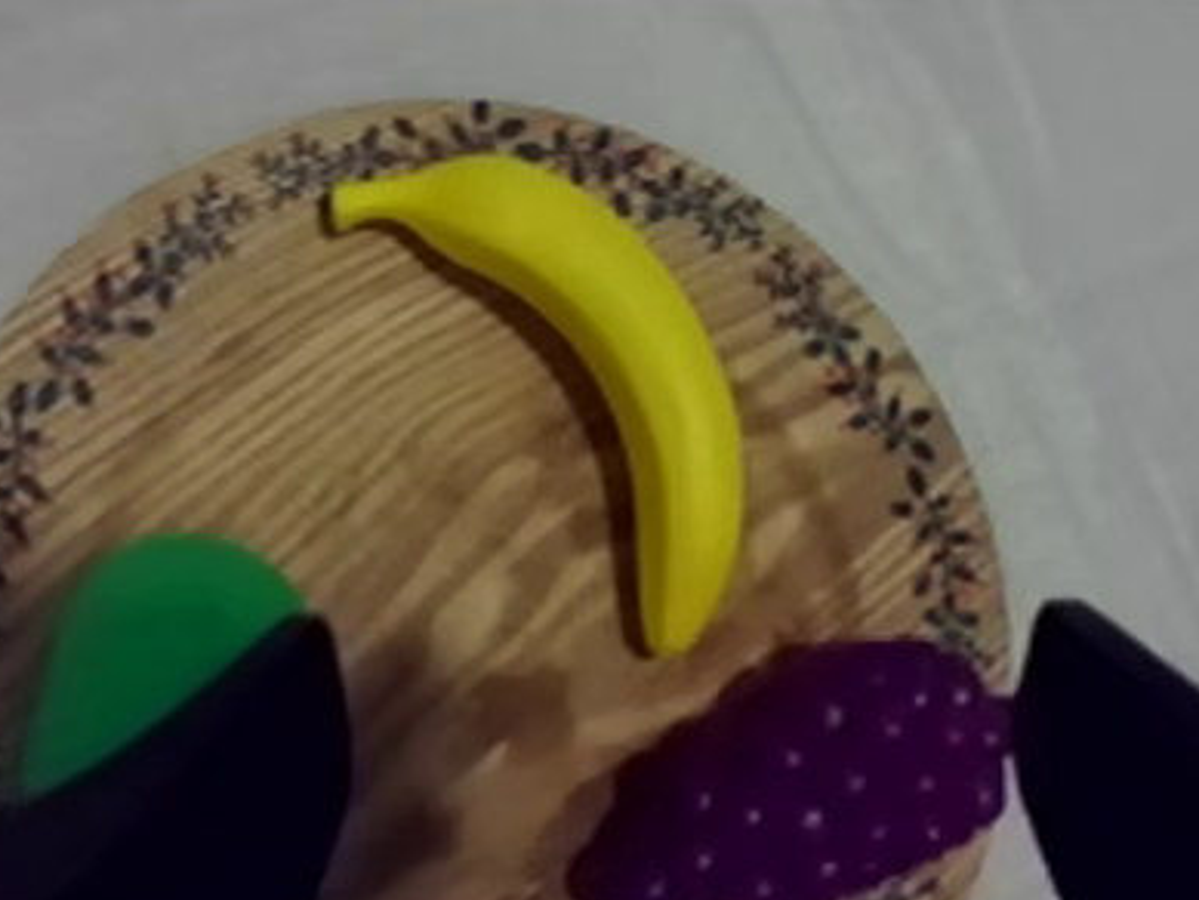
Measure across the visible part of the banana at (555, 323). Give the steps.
Actual size ≈ 14.1 cm
Opposite edges: (433, 164), (736, 561)
Size in pixels = √((736 − 433)² + (561 − 164)²) = 499 px
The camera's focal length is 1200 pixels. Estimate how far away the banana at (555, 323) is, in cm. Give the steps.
Distance from the camera = focal length × actual size / size in pixels = 1200 × 14.1 / 499 = 33.9 cm
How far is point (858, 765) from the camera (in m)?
0.308
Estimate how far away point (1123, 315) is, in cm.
43.3
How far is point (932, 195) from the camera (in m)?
0.419
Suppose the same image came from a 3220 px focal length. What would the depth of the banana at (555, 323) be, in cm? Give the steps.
Distance from the camera = focal length × actual size / size in pixels = 3220 × 14.1 / 499 = 91.0 cm
